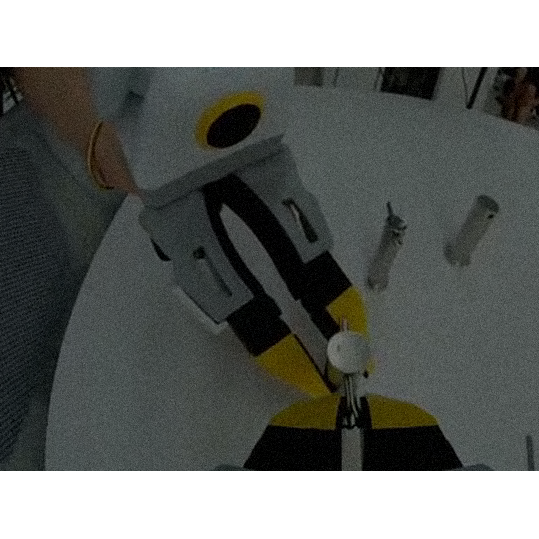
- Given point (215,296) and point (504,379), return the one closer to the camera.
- Point (215,296).
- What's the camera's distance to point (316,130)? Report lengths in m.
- Looks like 0.350 metres.
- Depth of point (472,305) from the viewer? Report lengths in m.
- I'd estimate 0.187 metres.
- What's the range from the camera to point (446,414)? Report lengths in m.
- Point (446,414) sits about 0.144 metres away.
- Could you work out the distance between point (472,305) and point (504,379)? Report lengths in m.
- That's roughly 0.065 metres.
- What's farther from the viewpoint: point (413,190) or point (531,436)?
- Point (413,190) lies farther out.
